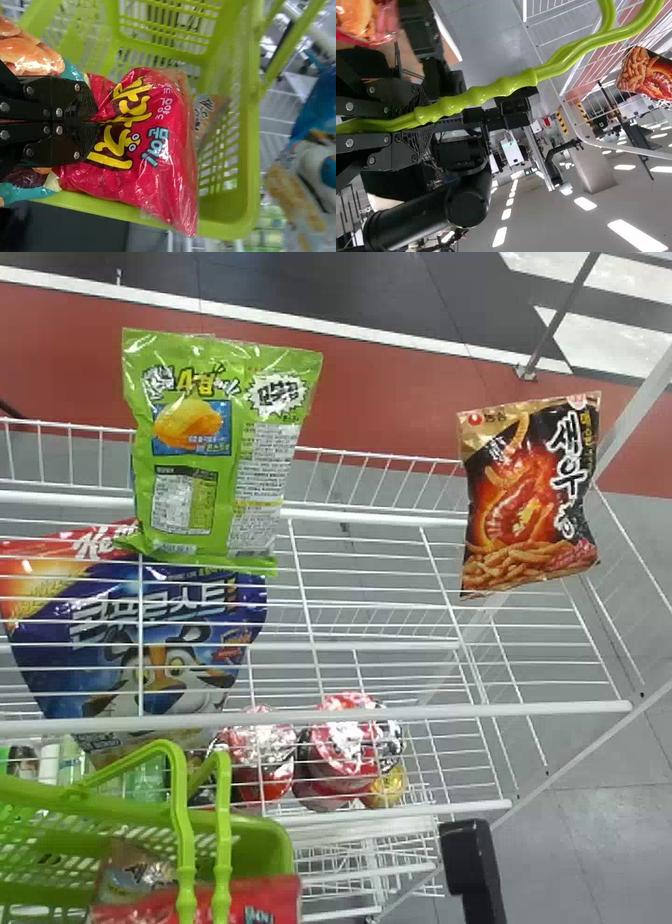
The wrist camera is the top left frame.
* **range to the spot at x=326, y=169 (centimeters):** 32.3
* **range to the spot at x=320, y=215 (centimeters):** 32.0
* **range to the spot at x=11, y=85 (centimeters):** 11.3
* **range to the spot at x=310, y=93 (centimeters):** 38.2
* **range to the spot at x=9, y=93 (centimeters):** 11.4
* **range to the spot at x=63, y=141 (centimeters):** 14.4
